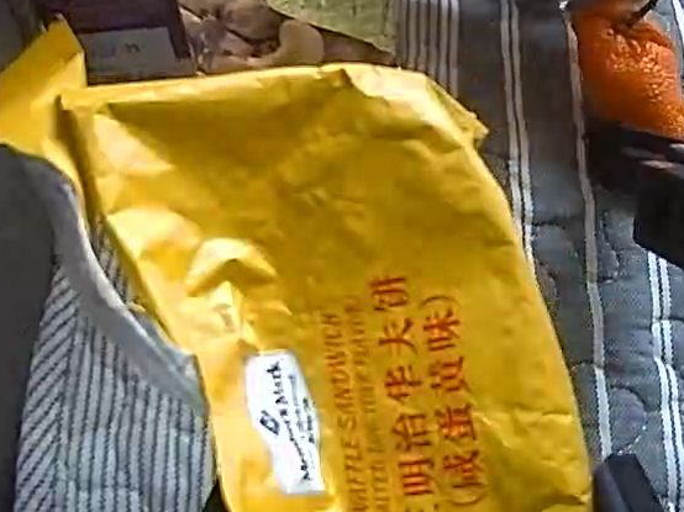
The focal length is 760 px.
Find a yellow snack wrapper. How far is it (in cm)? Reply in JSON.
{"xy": [315, 228], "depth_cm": 11.7}
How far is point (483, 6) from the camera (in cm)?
24.3
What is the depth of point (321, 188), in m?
0.117
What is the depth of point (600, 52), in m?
0.210
